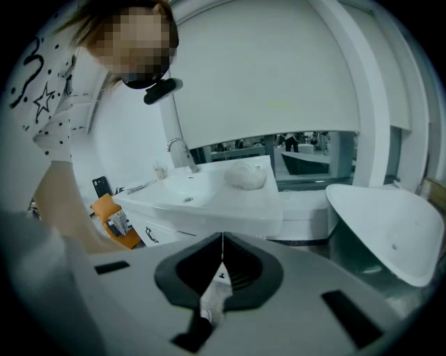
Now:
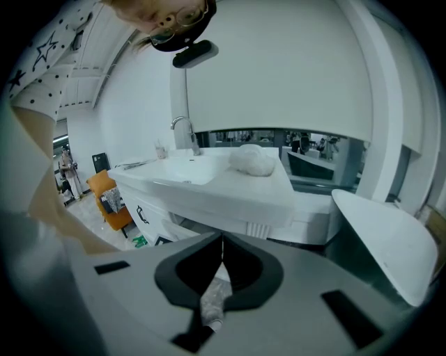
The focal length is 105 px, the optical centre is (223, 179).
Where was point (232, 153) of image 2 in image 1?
[226, 170]
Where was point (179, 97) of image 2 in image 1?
[170, 118]
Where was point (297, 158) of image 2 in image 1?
[292, 158]
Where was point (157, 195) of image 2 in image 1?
[166, 218]
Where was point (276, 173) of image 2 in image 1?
[267, 184]
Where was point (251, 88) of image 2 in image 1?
[237, 101]
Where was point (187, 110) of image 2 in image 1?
[180, 130]
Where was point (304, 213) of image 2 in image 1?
[305, 211]
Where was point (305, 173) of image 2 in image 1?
[302, 170]
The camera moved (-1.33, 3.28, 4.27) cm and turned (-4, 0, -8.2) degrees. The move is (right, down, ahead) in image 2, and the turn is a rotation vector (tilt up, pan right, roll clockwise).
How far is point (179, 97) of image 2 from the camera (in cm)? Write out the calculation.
Match in image 1: (170, 118)
Lens distortion: too large to triangulate
Depth: about 73.6 cm
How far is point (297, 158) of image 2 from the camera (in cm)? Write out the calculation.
Match in image 1: (292, 158)
Lens distortion: too large to triangulate
Depth: about 124.8 cm
